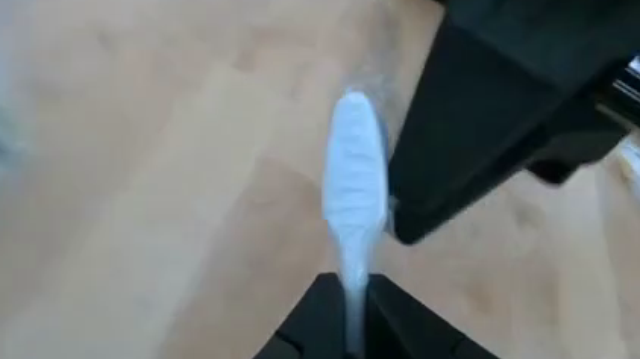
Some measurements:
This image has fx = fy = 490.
Q: Need to know if point column 514, row 65 is further from the camera than point column 299, row 267. (Y/N)
A: N.
Q: With point column 389, row 347 as zero, what's the depth of the white toothbrush near column 352, row 188 (mm)? Roughly is fine.
A: 34
Q: Am I right that point column 50, row 41 is closer to the camera than point column 62, row 250, or not? (Y/N)
A: N.
Q: What's the range from the camera to point column 554, row 99 (mm)? Roughly is fine.
A: 98
Q: Point column 382, row 297 is how far from the camera (mm)? Roughly is fine.
A: 91
Q: Report the point-to-point distance between point column 50, row 41 and the white toothbrush near column 352, row 188. Answer in mm. Roughly is fine.
A: 198
Q: What is the direct line distance between point column 299, row 267 and point column 514, row 65 (mm)? Roughly is fine.
A: 141
